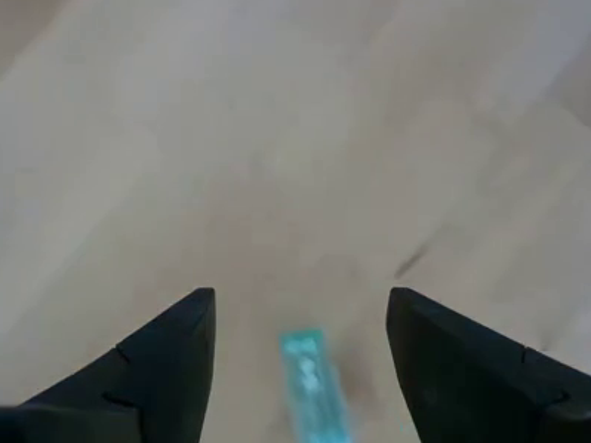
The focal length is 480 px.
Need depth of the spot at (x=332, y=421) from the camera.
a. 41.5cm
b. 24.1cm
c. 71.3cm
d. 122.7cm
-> b.
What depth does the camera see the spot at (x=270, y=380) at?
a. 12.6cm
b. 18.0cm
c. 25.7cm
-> c.
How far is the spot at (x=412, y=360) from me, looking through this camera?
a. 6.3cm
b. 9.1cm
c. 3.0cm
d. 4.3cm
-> b.
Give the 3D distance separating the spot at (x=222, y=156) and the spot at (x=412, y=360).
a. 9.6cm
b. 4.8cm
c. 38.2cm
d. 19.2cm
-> d.
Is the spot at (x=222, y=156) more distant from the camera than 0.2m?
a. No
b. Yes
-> b.
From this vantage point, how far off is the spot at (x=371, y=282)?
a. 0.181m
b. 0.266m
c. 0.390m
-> b.
